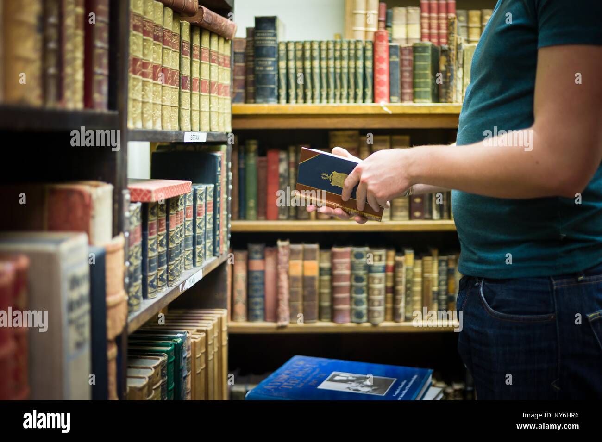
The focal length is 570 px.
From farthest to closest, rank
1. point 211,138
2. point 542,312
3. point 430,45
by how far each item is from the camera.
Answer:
point 430,45
point 211,138
point 542,312

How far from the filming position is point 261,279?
7.09ft

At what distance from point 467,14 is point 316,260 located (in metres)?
1.11

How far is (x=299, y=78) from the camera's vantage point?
209cm

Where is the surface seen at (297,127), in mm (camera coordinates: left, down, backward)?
(13, -354, -2162)

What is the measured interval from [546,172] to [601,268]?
0.25 m

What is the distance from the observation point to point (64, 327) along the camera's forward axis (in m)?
0.64

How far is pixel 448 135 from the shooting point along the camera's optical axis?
2500 millimetres

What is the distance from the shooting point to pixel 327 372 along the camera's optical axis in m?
1.53

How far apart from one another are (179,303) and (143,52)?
92 cm

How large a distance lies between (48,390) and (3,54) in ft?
1.24

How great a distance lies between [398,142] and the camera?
2.20m

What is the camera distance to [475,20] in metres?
2.18

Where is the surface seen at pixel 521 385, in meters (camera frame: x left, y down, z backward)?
(-0.38, 0.28, -0.98)

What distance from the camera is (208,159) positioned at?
61.9 inches

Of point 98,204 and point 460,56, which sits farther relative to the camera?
point 460,56

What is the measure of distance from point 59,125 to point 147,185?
404mm

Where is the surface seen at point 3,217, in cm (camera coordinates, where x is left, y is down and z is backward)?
(42, 0, -79)

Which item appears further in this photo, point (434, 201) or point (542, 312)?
point (434, 201)

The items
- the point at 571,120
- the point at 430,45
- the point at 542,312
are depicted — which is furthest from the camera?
the point at 430,45

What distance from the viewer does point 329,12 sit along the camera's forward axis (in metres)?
2.43

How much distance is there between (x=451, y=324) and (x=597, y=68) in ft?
4.92

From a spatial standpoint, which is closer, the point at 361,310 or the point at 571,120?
the point at 571,120
